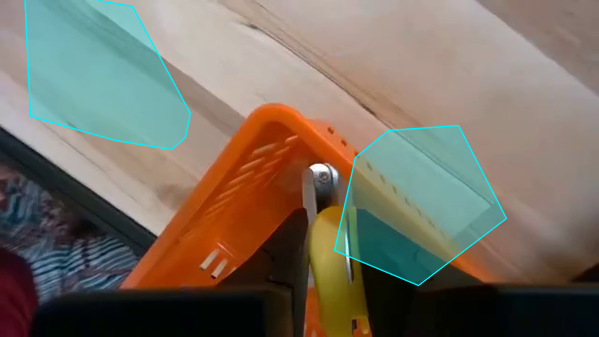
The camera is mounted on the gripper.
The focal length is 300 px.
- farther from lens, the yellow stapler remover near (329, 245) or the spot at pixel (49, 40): the spot at pixel (49, 40)
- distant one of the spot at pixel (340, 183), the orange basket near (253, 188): the orange basket near (253, 188)
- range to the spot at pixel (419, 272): 6.2 cm
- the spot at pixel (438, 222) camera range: 13.3 cm
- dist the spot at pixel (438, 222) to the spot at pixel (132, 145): 15.4 cm
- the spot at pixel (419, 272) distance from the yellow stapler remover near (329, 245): 2.8 cm
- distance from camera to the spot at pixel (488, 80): 11.0 cm
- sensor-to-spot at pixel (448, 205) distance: 13.0 cm
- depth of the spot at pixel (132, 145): 15.6 cm
